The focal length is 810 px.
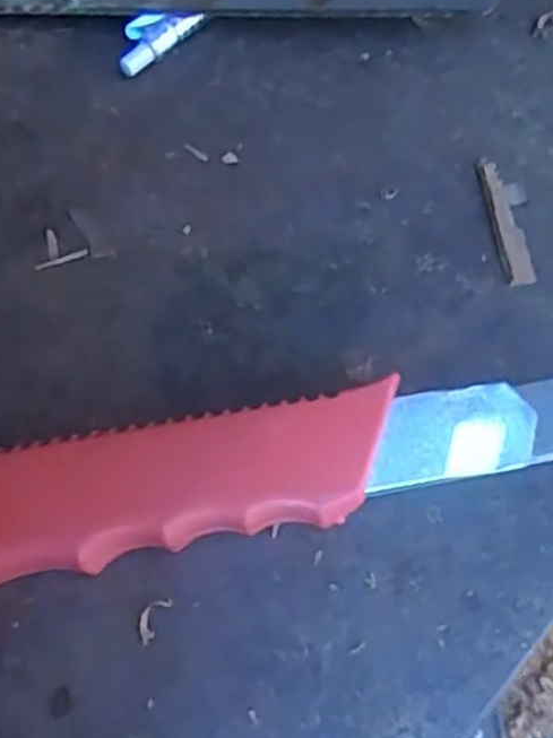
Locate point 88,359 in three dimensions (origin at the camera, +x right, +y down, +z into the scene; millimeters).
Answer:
(-47, -3, 204)

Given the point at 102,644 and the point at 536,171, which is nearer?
the point at 102,644

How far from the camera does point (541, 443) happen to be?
18.2cm

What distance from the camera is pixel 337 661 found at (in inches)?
6.95

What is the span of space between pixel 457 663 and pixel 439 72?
16.2 centimetres

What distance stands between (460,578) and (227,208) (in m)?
0.110

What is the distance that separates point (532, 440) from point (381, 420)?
33 mm

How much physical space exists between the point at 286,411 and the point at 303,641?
47 millimetres

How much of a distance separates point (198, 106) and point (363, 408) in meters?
0.111

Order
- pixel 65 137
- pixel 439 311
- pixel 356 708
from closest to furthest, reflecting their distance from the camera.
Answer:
pixel 356 708
pixel 439 311
pixel 65 137

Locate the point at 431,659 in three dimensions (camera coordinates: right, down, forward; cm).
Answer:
(3.2, 5.9, 17.6)

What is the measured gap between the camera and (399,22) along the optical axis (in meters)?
0.242

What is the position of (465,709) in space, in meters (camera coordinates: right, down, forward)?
(0.037, 0.067, 0.172)

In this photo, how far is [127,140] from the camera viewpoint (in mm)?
232

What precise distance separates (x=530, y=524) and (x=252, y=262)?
9.3 centimetres

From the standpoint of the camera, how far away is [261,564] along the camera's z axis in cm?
18.4

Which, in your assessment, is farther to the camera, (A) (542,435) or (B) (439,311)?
(B) (439,311)

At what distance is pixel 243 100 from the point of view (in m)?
0.237

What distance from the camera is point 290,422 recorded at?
17.9 cm

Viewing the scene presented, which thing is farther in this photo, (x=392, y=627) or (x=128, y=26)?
(x=128, y=26)

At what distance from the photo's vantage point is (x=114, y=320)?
0.207m

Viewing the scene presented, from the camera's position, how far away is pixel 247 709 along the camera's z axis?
0.174 m

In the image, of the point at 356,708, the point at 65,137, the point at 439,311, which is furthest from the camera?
the point at 65,137
